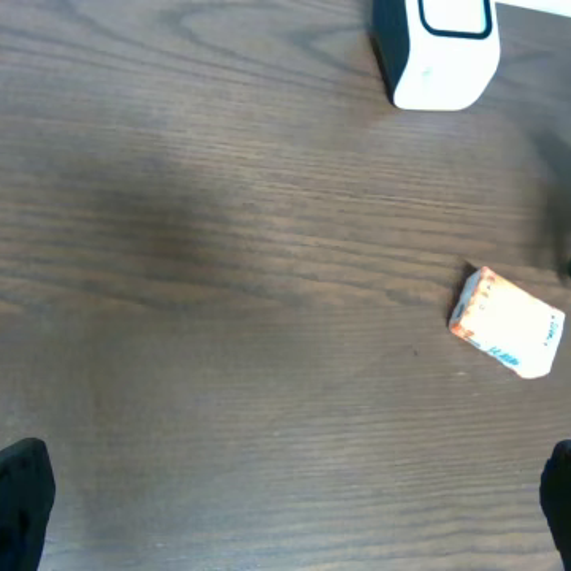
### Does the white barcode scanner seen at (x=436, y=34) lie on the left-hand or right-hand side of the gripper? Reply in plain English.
Horizontally, the white barcode scanner seen at (x=436, y=34) is offset from the gripper to the right.

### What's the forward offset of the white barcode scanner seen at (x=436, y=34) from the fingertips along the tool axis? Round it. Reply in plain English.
Depth-wise, along the approach, the white barcode scanner seen at (x=436, y=34) lies in front of the fingers by 38 cm.

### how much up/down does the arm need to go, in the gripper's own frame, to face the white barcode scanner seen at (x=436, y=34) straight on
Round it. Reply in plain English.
In the tool frame, the up-or-down offset from the tool line to the white barcode scanner seen at (x=436, y=34) is 7 cm up.

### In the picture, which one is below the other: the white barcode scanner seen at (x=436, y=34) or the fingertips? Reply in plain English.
In the picture, the fingertips are below the white barcode scanner seen at (x=436, y=34).

